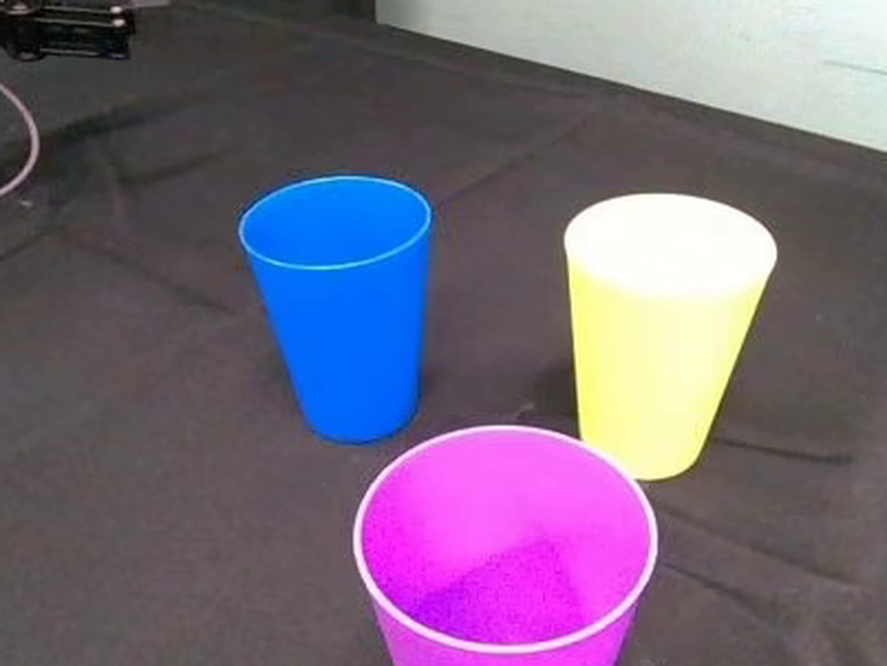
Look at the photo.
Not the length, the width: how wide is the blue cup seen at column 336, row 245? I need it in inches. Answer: I'd estimate 2.0 in.
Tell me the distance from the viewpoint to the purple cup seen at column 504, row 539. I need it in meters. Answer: 0.224 m, roughly.
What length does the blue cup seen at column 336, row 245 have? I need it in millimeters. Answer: It comes to about 95 mm.
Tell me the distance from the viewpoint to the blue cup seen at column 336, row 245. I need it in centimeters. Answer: Approximately 32.0 cm.
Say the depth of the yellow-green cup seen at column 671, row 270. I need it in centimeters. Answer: Around 29.9 cm.
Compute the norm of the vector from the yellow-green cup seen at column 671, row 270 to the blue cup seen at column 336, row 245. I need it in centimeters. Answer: approx 12.0 cm
